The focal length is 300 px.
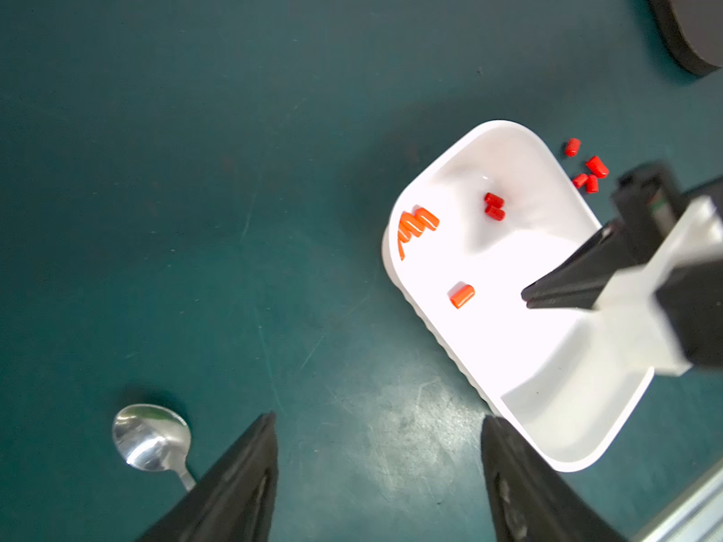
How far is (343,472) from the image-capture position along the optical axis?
250mm

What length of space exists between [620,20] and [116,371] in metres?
0.62

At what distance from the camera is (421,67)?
0.942ft

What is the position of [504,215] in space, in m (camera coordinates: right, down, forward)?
(0.140, -0.051, 0.285)

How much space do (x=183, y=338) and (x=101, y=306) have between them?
56 mm

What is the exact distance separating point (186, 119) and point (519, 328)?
1.099 ft

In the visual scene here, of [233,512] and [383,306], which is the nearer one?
[233,512]

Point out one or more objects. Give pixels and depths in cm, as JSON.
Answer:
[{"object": "metal spoon", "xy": [152, 436], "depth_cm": 22.2}]

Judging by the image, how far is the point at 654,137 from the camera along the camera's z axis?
342 millimetres

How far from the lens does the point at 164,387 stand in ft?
0.76

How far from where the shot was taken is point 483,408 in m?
0.28

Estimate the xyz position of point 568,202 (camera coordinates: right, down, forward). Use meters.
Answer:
(0.174, -0.054, 0.241)

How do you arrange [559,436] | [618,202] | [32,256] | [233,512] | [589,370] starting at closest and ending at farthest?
[233,512] < [618,202] < [32,256] < [559,436] < [589,370]

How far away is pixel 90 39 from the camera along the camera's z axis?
237 mm

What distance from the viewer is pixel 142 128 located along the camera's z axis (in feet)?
0.79

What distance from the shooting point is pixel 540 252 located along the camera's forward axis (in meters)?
0.29

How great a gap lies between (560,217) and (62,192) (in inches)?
15.18

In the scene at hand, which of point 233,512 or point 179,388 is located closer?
point 233,512
